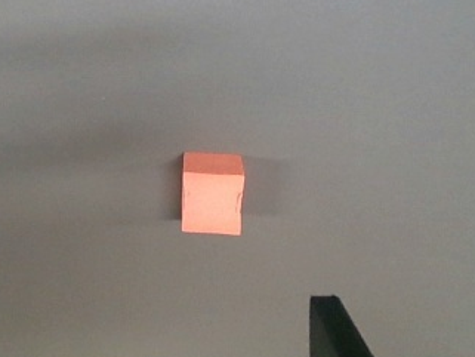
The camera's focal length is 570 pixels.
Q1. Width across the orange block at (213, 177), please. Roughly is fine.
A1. Best guess: 6 cm.

